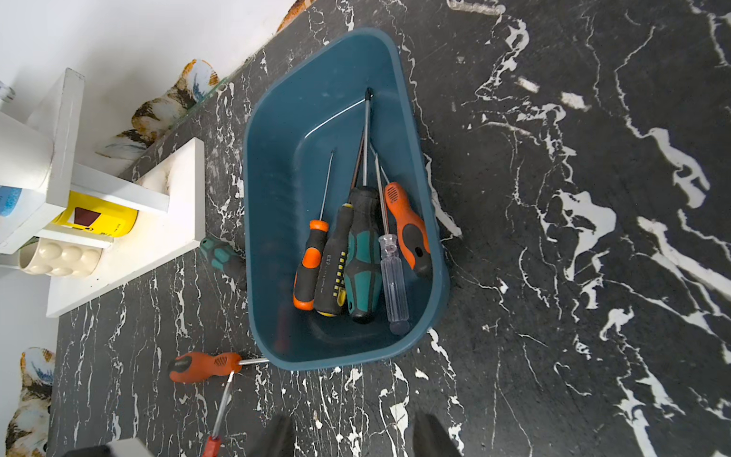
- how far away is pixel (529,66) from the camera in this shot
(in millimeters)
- ~263 mm.
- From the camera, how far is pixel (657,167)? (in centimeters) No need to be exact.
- ~21 cm.
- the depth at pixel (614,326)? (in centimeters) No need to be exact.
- ~20 cm.
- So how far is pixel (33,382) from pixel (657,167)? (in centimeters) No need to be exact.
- ~98 cm.
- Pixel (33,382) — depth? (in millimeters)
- ~589 mm.
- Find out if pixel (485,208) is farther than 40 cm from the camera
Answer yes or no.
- No.
